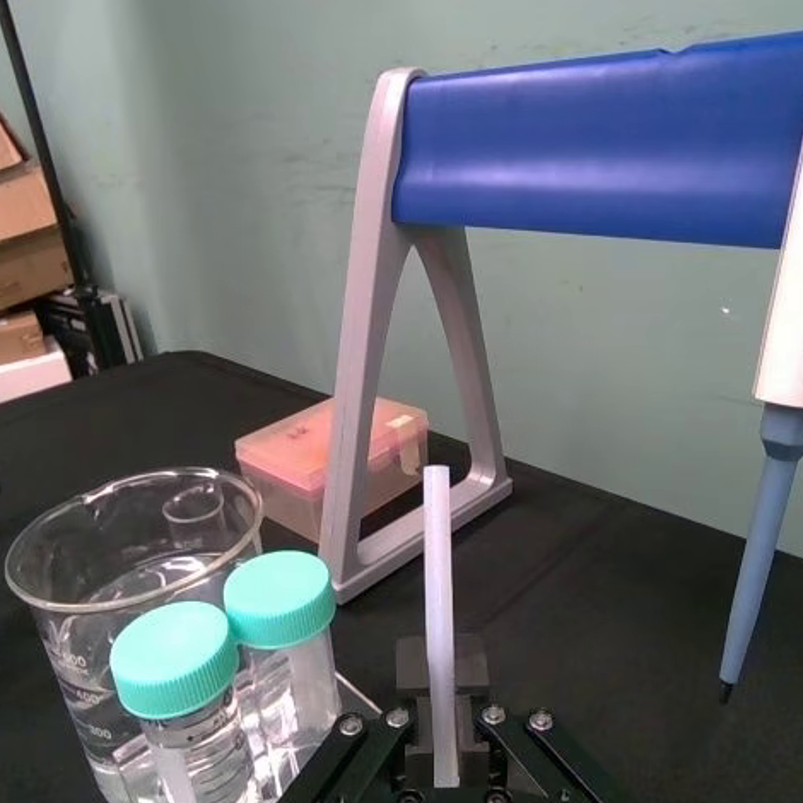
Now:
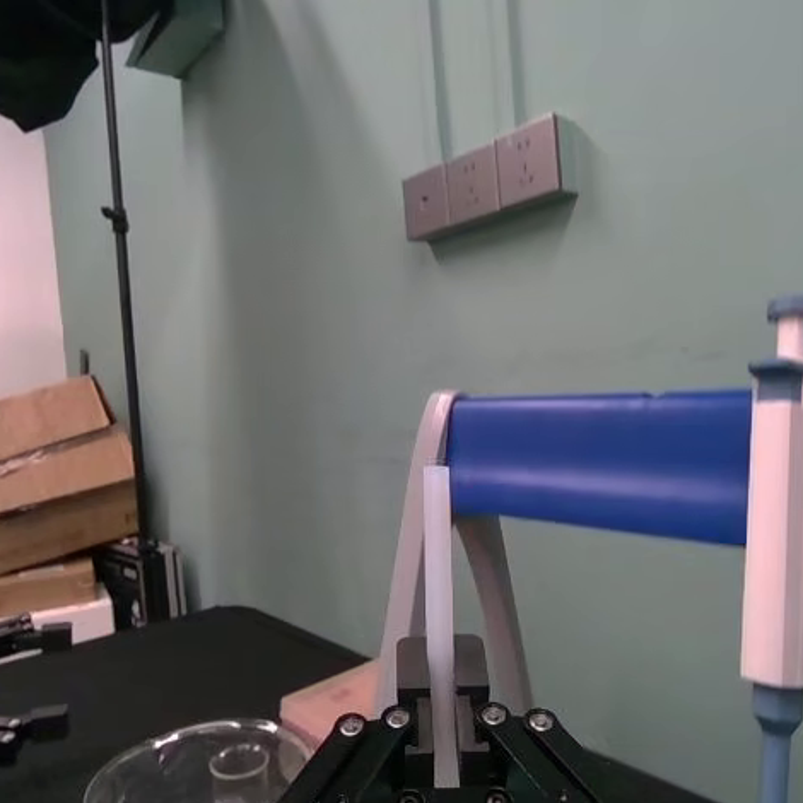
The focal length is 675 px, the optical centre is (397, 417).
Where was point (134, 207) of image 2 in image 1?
out of view
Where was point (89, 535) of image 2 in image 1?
[27, 287]
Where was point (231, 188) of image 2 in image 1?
out of view
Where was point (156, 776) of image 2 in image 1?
[91, 531]
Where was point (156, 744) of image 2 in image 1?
[87, 498]
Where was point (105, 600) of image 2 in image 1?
[56, 353]
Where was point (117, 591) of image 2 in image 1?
[68, 344]
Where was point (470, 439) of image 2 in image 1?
[432, 132]
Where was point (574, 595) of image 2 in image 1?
[539, 324]
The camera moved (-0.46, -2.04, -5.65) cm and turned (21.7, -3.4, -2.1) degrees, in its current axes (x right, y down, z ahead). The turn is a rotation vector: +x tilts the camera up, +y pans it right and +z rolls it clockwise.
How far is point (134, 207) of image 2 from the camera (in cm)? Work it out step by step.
In image 1: out of view, so can't triangulate
Depth by eye ≈ 184.3 cm
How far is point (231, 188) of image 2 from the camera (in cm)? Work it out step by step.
In image 1: out of view, so can't triangulate
Depth by eye ≈ 140.6 cm
